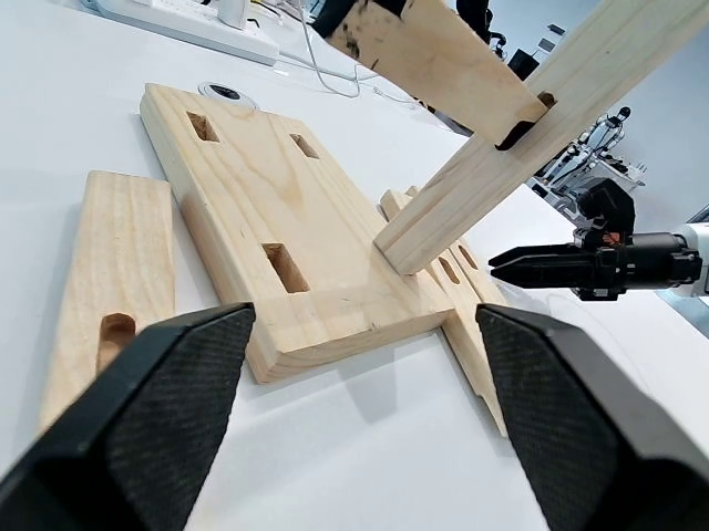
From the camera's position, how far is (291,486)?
0.422ft

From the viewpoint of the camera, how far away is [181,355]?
0.211 ft

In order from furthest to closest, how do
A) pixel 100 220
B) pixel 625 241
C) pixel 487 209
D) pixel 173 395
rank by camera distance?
pixel 625 241
pixel 487 209
pixel 100 220
pixel 173 395

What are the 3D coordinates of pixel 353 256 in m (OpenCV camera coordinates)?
(-0.005, -0.022, 0.210)

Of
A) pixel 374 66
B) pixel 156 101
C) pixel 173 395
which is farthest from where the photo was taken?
pixel 156 101

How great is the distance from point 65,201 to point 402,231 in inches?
7.14

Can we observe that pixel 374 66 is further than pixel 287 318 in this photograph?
No

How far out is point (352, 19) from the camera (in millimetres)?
94

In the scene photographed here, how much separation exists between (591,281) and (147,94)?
1.193ft

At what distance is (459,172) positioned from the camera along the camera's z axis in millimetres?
181

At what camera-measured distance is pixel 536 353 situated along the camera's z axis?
67 millimetres

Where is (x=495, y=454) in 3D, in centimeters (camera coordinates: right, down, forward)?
(7.4, 9.0, 18.5)

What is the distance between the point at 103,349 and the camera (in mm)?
121

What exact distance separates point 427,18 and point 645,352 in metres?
0.446

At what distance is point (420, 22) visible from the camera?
0.324ft

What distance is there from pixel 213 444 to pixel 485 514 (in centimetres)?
14.1

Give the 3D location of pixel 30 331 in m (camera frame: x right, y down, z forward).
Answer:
(-0.123, 0.015, 0.124)

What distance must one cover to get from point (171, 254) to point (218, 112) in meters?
0.159

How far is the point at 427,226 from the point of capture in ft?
0.652

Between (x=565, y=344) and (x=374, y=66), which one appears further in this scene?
(x=374, y=66)

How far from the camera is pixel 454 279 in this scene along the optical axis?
0.260 metres

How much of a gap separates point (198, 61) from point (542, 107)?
393 mm

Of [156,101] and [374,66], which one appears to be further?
[156,101]
